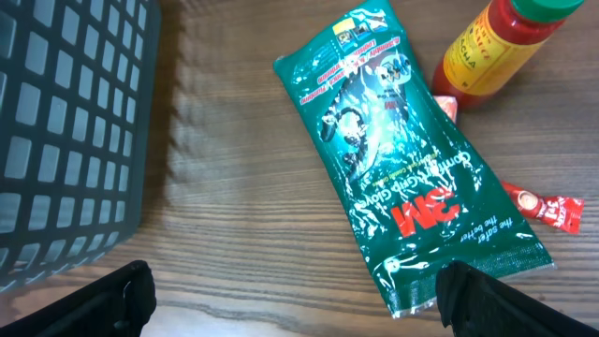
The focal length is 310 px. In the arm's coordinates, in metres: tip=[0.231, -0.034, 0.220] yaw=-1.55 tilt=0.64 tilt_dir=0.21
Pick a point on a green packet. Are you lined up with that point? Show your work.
Green packet: at (433, 214)
Going straight down, the gripper lands at: (329, 238)
Gap right in the picture ≈ 0.096 m
Gap up in the picture ≈ 0.025 m
Picture right, in the arm's axes = (cos(yaw), sin(yaw)) = (cos(-1.55), sin(-1.55)) = (0.021, -1.000)
Picture up, in the arm's axes = (-sin(yaw), cos(yaw)) = (1.000, 0.021)
Move = gap right × picture right + gap up × picture up = 0.096 × (0.021, -1.000) + 0.025 × (1.000, 0.021) = (0.027, -0.095) m
New position = tip + move = (0.231, -0.034) + (0.027, -0.095) = (0.258, -0.129) m
Distance to move = √(0.027² + (-0.095)²) = 0.099 m
Lined up (within 0.02 m)? 0.099 ≥ 0.02, so no
